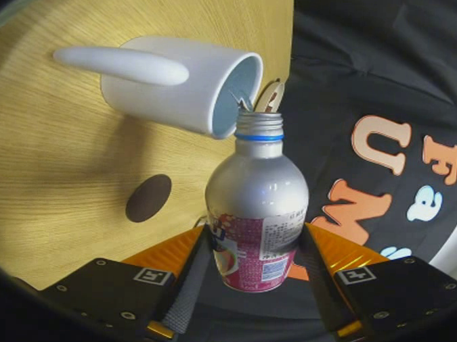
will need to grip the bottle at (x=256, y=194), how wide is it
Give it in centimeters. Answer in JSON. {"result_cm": 5.8}
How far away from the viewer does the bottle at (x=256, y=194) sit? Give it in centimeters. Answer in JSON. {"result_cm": 10.5}
